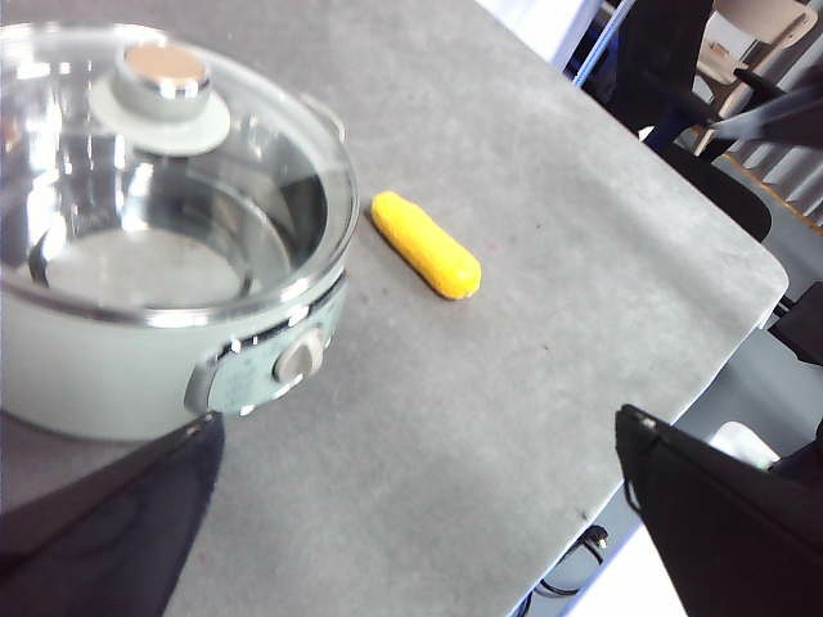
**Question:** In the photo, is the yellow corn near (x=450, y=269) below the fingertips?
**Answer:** no

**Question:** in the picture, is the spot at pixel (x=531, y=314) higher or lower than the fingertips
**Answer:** higher

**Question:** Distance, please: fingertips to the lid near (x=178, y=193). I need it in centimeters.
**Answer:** ~36.7 centimeters

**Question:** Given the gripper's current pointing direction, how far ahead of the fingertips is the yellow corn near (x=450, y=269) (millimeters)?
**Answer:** ~396 millimeters

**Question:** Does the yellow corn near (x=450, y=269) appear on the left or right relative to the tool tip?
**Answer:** right

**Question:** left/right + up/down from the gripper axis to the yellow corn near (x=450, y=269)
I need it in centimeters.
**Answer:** right: 2.7 centimeters and down: 8.0 centimeters

